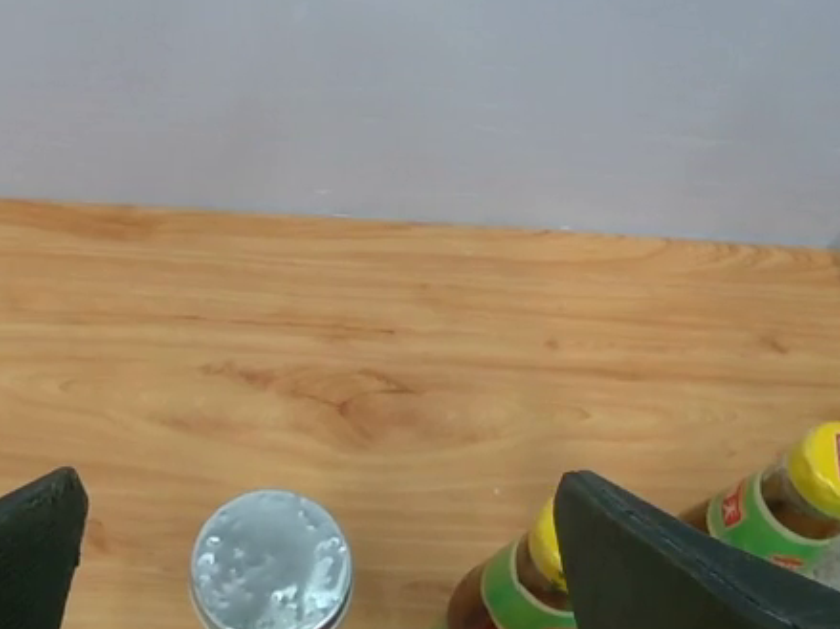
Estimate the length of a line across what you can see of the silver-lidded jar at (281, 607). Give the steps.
Physical span ~ 5.1 cm
Edge pixels: (196, 607), (347, 607)
Span in the image = 347 - 196 = 151 px
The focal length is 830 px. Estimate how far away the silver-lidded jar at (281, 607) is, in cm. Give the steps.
Depth = focal length * physical span / span in the image = 830 * 5.1 / 151 = 28.0 cm
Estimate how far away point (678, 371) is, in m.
0.52
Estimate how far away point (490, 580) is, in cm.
30.2
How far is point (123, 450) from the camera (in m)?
0.47
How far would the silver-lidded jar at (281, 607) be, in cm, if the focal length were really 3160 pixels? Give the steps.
Depth = focal length * physical span / span in the image = 3160 * 5.1 / 151 = 106.7 cm
